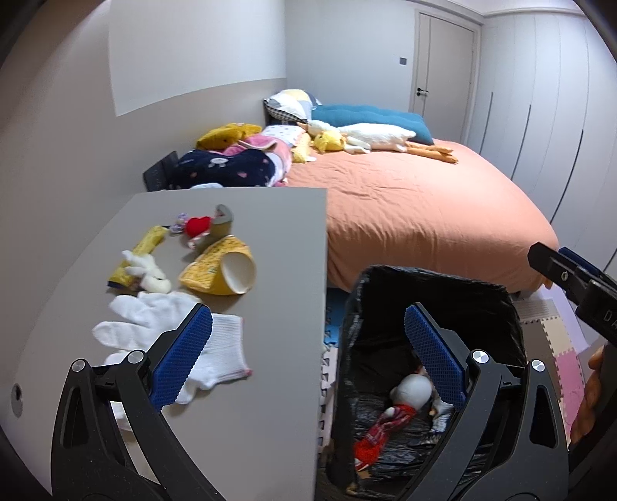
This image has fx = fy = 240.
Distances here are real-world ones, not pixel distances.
- What's the straight distance from the spot at (159, 185) over to the spot at (373, 397)? Tell me briefly.
- About 0.772 meters.
- depth of the spot at (385, 165)
Tell me briefly.
- 1.300 meters.
- Relative to the camera, is the spot at (187, 254) farther off than the spot at (270, 223)? Reply YES or NO.
- NO
- how much further back is the spot at (346, 54) compared to the spot at (373, 397)
Tell me briefly.
- by 1.704 meters
- What's the camera's distance to the spot at (311, 63)? Tell me briefly.
- It's roughly 2.196 meters from the lens.
- Roughly how far is the spot at (270, 223) from the spot at (187, 254) in the actual scene? Tell me briefly.
- It's about 0.141 meters.
- What is the depth value of the spot at (159, 185)? Tell me briefly.
- It's 0.580 meters away.
